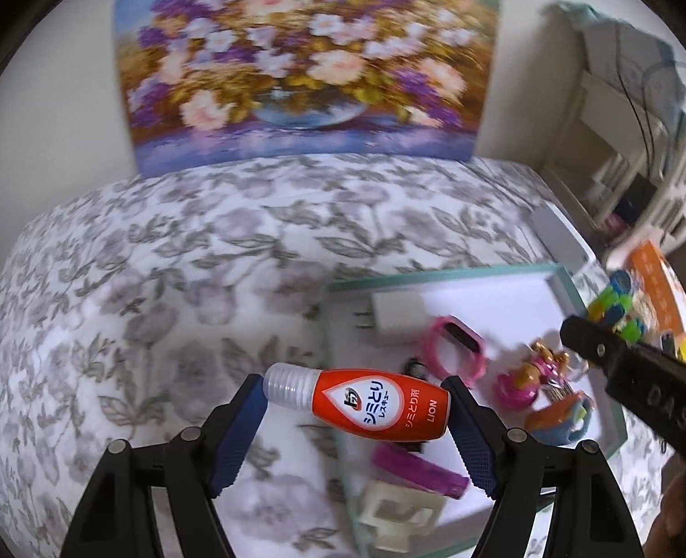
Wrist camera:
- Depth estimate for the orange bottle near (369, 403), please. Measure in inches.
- about 3.7 in
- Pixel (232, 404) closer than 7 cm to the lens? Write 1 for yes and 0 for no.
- 0
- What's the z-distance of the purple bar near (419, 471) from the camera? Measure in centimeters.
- about 16.0 cm
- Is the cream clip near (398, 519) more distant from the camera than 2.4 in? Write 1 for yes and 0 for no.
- 1
